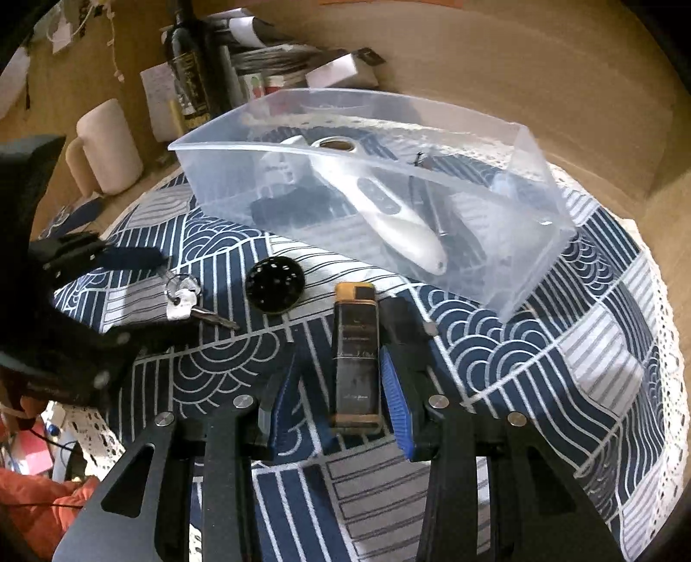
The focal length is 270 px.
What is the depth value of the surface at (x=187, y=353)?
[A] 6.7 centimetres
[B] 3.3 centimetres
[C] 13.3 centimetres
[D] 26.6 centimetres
C

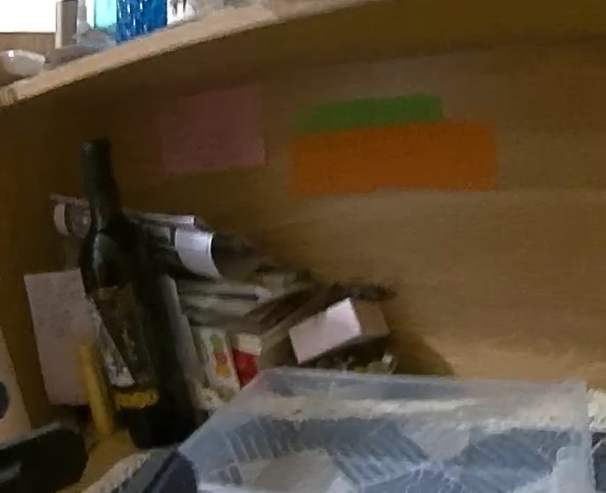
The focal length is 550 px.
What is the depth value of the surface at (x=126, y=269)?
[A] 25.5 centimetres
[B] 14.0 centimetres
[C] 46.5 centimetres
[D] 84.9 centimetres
C

